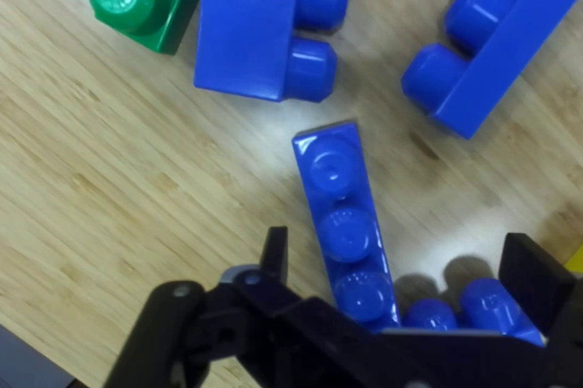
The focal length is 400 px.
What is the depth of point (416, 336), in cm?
9.5
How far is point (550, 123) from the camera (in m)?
0.198
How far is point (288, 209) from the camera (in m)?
0.208
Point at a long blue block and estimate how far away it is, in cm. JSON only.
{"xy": [349, 233], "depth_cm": 17.2}
